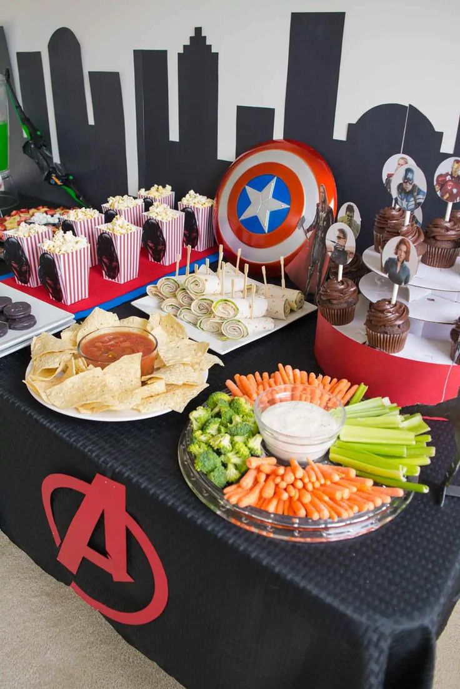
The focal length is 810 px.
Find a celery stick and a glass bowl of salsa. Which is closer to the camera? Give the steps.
Celery stick: at (377, 435), depth ≈ 116.4 cm
Glass bowl of salsa: at (119, 346), depth ≈ 135.7 cm
Depths: 116.4 < 135.7
Answer: celery stick
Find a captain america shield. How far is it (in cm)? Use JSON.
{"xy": [271, 203], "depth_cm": 176.5}
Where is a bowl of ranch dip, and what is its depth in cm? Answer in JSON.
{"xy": [299, 421], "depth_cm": 116.6}
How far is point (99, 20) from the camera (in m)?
2.12
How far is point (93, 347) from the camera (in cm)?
134.9
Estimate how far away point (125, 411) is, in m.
1.25
